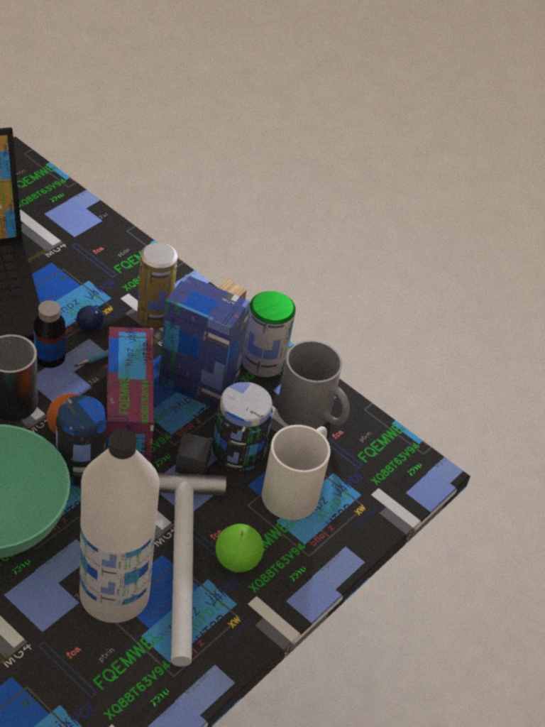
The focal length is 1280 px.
Between the bottle near [118, 530] and the block near [193, 454], which is nearer the lens? Return JSON. -> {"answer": "bottle"}
Report the longest visible dimension of the can near [268, 334]. Report lengths in metres. Return JSON. -> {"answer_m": 0.13}
will need to grip the can near [268, 334], how wide is it
Report lengths in metres. Return JSON. -> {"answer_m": 0.06}
How far back from the lens is the can near [268, 334] (metres)? Return JSON. -> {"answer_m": 1.82}
To pick up the block near [193, 454], how wide is it across (metres)? Return JSON. -> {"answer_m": 0.04}
The bottle near [118, 530] and the can near [268, 334]: distance (metres)? Return JSON. -> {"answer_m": 0.47}
